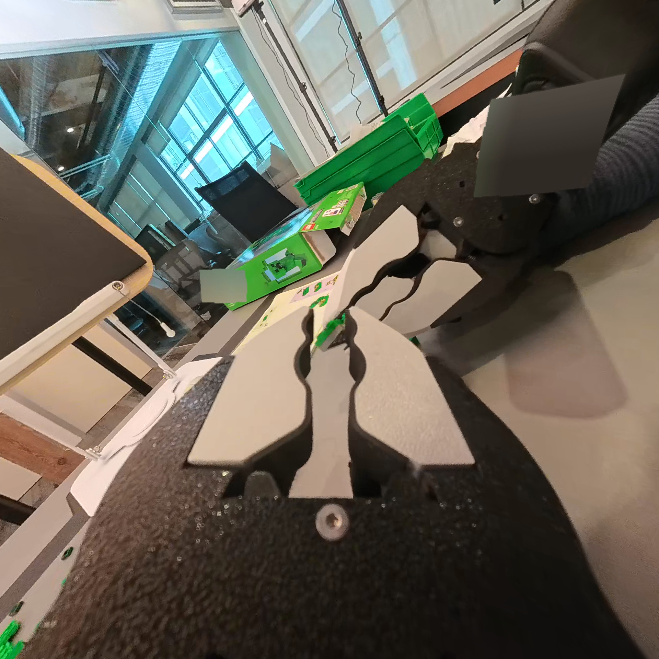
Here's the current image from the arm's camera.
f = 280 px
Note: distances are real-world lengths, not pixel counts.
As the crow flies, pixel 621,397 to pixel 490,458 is 11.5 centimetres.
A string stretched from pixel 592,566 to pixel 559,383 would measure 7.8 centimetres.
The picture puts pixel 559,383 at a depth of 14.5 centimetres.
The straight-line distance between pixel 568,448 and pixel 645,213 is 19.4 centimetres.
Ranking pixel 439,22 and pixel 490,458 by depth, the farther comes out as pixel 439,22.
